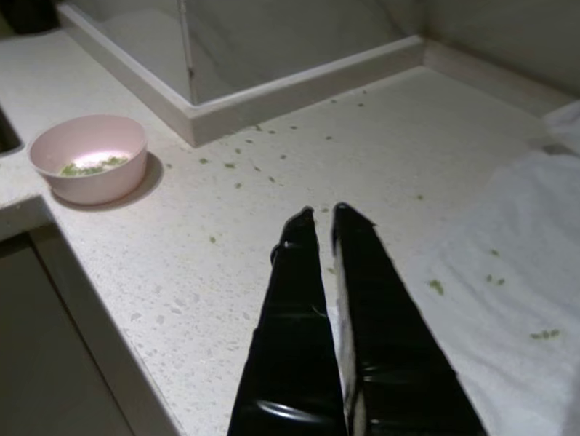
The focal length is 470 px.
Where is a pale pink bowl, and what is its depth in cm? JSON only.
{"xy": [91, 135], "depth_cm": 55.2}
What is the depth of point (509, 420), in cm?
31.6
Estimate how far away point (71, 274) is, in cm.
59.5
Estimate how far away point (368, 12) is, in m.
0.64
